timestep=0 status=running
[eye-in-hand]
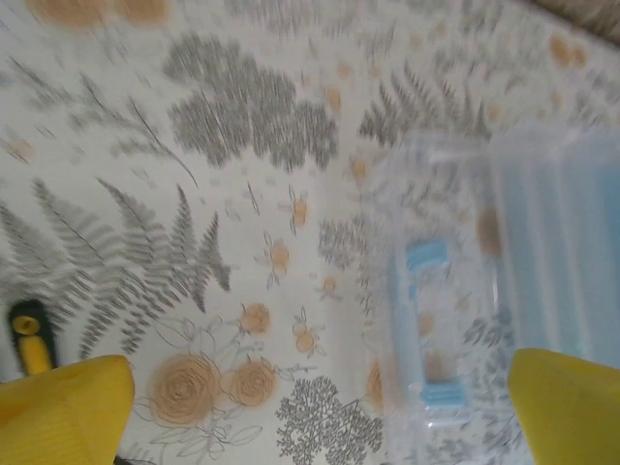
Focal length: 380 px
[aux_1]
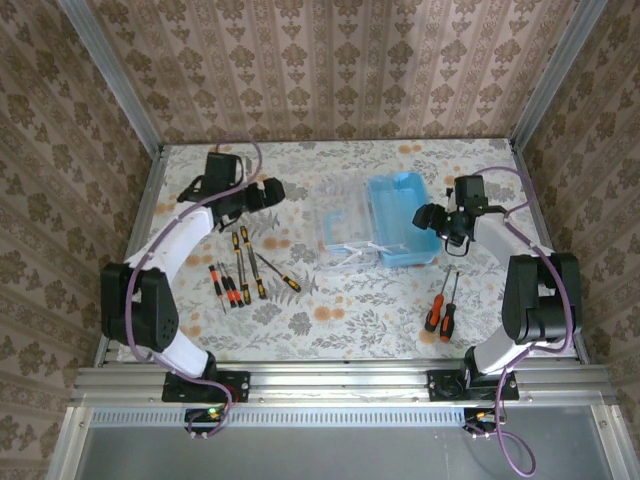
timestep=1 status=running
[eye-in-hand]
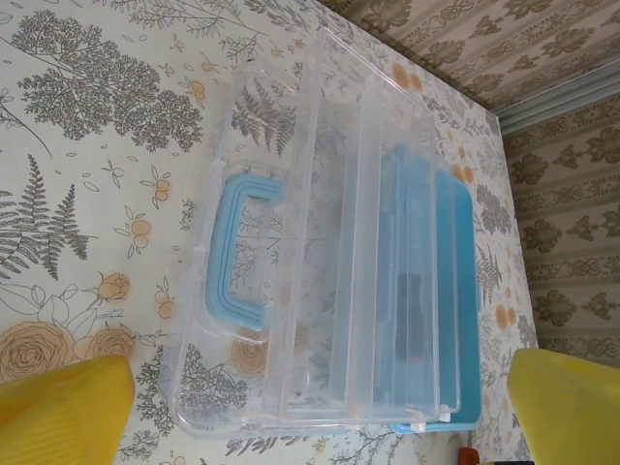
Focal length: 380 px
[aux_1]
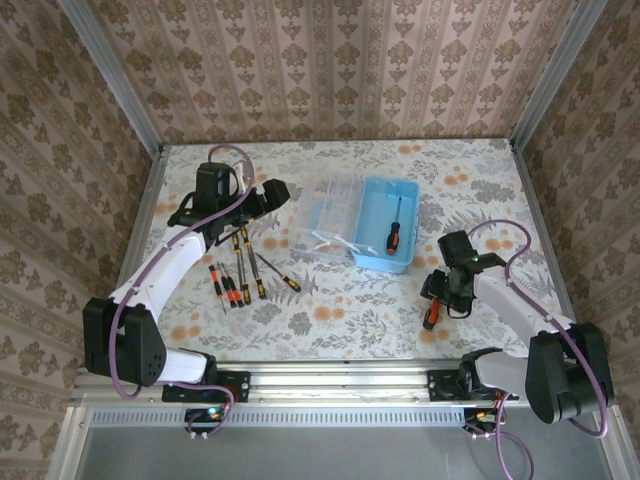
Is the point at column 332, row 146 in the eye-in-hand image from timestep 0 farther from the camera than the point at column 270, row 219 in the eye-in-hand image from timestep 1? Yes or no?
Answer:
no
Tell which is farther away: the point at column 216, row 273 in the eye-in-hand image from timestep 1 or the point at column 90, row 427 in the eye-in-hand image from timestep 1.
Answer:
the point at column 216, row 273 in the eye-in-hand image from timestep 1
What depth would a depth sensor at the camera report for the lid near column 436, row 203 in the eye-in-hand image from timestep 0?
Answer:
approx. 12.8 inches
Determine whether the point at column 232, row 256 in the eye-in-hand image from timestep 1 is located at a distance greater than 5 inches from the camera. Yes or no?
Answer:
yes
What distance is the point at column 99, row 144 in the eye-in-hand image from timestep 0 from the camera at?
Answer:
approx. 8.5 inches
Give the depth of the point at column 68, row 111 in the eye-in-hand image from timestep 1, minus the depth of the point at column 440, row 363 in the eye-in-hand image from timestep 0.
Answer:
-2.1 inches
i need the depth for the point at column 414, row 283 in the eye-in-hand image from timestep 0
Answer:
approx. 11.9 inches
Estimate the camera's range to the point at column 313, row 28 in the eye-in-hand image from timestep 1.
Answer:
approx. 17.2 inches
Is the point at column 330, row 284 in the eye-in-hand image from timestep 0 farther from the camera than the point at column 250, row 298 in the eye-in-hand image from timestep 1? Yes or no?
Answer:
no
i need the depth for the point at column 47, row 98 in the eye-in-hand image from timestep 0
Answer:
approx. 8.2 inches
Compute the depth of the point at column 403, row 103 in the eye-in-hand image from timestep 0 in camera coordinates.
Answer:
approx. 12.7 inches
